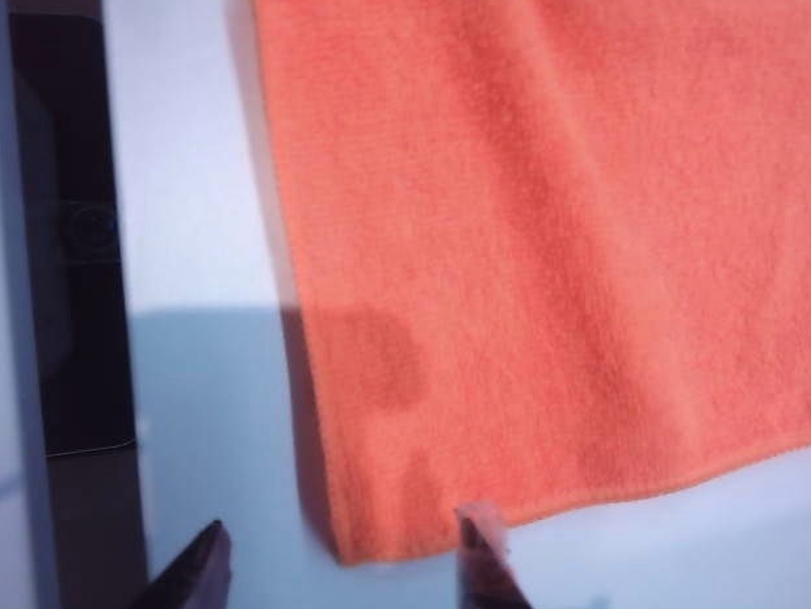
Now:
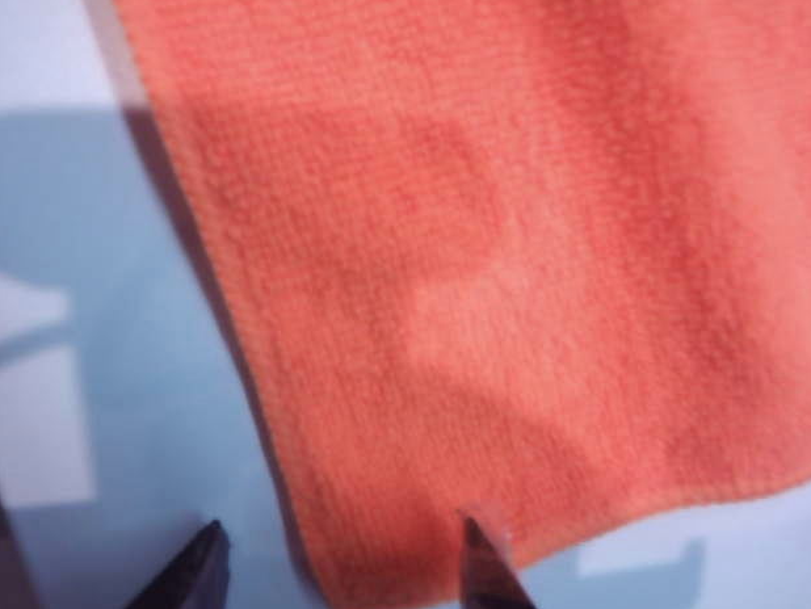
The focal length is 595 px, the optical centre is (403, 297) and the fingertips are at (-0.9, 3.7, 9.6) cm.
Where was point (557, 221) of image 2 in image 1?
[505, 295]
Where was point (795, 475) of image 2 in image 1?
[664, 480]
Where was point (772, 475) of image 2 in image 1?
[648, 479]
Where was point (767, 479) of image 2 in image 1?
[645, 482]
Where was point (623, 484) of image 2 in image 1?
[549, 484]
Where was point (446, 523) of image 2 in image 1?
[426, 499]
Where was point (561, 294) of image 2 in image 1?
[507, 343]
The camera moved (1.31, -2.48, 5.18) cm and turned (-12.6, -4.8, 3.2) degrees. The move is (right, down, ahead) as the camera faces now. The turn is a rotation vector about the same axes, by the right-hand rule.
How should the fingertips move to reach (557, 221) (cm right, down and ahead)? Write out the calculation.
In image 1: (505, 295)
Lens distortion: small
With the camera's turn undone = (505, 295) rotated by (12.6, 4.8, -3.2) degrees = (557, 153)
Parallax in y = 153 - 221 = -68 px
Pixels from centre = 153 - 297 = -144 px
Depth = (focal length × move down - pixels from centre × move ahead) / parallax = (595 × (-2.48) - (-144) × 5.18) / (-68) = (-1475.6 - (-745.92)) / (-68) = -729.68 / (-68) = 10.7 cm
Right of the camera = (x - centre x) × depth / focal length = (557 - 403) × 10.7 / 595 = 2.8 cm
Down from the camera = (y - centre y) × depth / focal length = (221 - 297) × 10.7 / 595 = -1.4 cm
Offset = (right, down, depth) - fingertips = (2.8, -1.4, 10.7) - (-0.9, 3.7, 9.6) = (3.7, -5.1, 1.1) cm
Would the fingertips close on that exact spot? no
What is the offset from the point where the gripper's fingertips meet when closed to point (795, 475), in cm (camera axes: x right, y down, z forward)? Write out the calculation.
In image 1: (664, 480)
Lens distortion: small
With the camera's turn undone = (664, 480) rotated by (12.6, 4.8, -3.2) degrees = (720, 332)
Parallax in y = 332 - 475 = -143 px
Pixels from centre = 332 - 297 = 35 px
Depth = (focal length × move down - pixels from centre × move ahead) / parallax = (595 × (-2.48) - 35 × 5.18) / (-143) = (-1475.6 - 181.3) / (-143) = -1656.9 / (-143) = 11.6 cm
Right of the camera = (x - centre x) × depth / focal length = (795 - 403) × 11.6 / 595 = 7.6 cm
Down from the camera = (y - centre y) × depth / focal length = (475 - 297) × 11.6 / 595 = 3.5 cm
Offset = (right, down, depth) - fingertips = (7.6, 3.5, 11.6) - (-0.9, 3.7, 9.6) = (8.5, -0.2, 2.0) cm
Would the fingertips close on that exact spot? no
